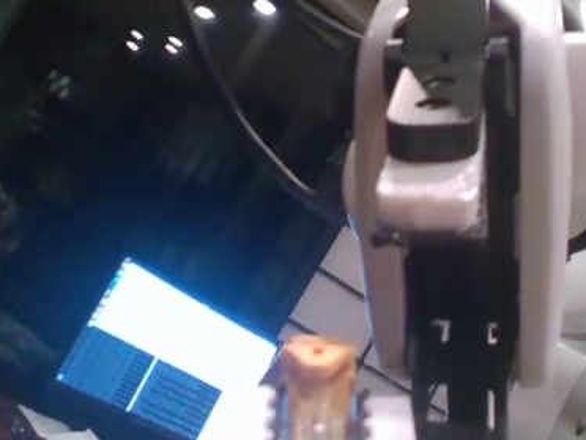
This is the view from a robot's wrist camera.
**Out of the spot at pixel (77, 275) and the glowing screen seen at (164, 365), which is closer in? Answer in a sentence.**
Pretty sure it's the glowing screen seen at (164, 365).

**What's the depth to the spot at pixel (117, 379) (metres)? Answer in a sentence.**
The spot at pixel (117, 379) sits about 2.02 metres away.

**The spot at pixel (227, 183) is how far from the camera (metres)? Tell me briefly.**
Roughly 2.50 metres from the viewpoint.

**Estimate the distance from the camera to the spot at pixel (314, 298). Answer in metres. Tell me briefly.**
Roughly 2.42 metres from the viewpoint.

